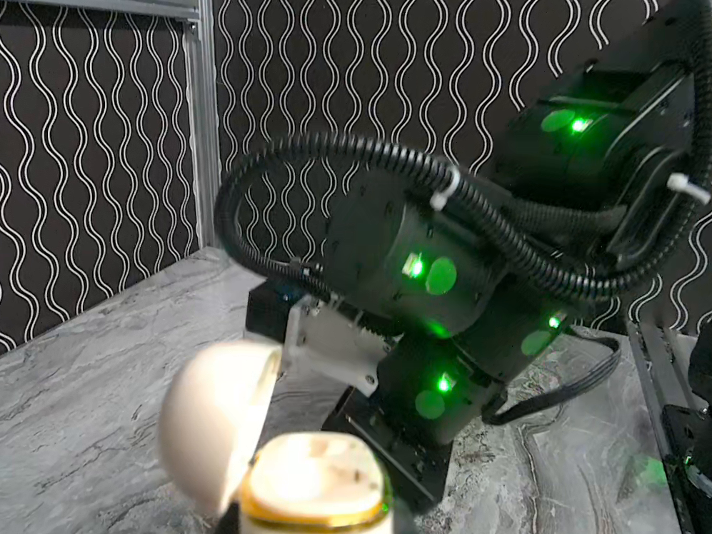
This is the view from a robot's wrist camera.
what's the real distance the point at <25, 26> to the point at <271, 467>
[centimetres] 70.2 centimetres
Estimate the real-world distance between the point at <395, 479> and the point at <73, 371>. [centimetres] 45.9 centimetres
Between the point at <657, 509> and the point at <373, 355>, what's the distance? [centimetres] 32.2 centimetres
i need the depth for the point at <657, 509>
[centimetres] 43.0 centimetres
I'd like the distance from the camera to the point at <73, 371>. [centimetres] 54.0 centimetres
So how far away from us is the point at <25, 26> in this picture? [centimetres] 56.0 centimetres
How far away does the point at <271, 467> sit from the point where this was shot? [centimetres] 7.1 centimetres
